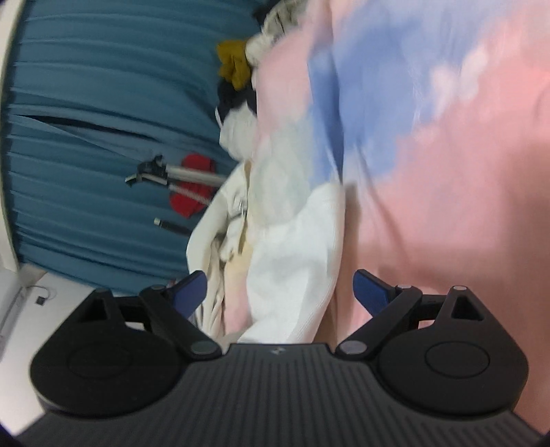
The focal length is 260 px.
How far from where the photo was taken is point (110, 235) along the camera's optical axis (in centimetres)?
167.8

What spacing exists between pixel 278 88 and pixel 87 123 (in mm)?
1603

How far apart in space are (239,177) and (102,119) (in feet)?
4.301

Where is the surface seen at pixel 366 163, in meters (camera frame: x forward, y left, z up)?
(0.243, -0.087, 0.055)

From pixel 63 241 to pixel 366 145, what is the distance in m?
2.363

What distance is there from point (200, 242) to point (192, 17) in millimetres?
1366

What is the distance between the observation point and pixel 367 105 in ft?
0.822

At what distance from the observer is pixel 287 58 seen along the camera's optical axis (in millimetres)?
411

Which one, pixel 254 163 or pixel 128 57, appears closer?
pixel 254 163

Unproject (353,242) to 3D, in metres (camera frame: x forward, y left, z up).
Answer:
(0.241, -0.071, -0.024)

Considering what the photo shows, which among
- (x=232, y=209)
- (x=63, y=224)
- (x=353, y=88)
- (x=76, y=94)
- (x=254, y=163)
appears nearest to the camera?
(x=353, y=88)

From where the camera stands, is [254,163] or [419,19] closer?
[419,19]

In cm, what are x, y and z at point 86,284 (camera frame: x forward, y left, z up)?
(181.8, 180.8, -61.8)

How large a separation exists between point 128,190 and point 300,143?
1.606 meters

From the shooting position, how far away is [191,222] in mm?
1729

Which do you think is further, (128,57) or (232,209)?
(128,57)

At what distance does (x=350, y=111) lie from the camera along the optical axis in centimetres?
27.6

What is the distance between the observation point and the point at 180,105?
1364 mm

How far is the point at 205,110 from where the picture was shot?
142.3 cm

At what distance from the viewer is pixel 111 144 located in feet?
4.540

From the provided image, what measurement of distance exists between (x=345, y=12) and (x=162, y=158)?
1.150 meters

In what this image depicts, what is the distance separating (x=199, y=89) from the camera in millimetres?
1362

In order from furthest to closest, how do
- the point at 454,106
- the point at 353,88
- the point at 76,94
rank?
the point at 76,94 > the point at 353,88 > the point at 454,106
